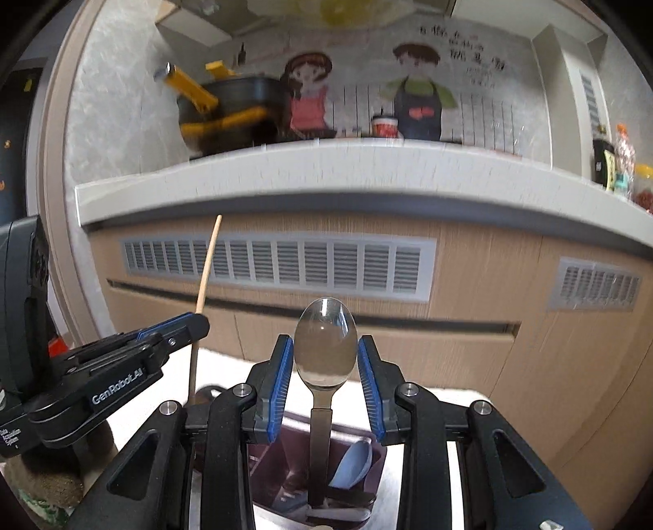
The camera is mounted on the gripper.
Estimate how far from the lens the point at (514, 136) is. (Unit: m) Around 0.582m.
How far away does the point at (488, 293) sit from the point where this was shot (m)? Around 0.274m.
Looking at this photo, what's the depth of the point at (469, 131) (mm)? Around 631mm.
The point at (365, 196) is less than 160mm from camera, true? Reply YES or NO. NO.
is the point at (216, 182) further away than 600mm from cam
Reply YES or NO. NO.
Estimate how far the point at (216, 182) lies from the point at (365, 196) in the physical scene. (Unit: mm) Around 187mm.
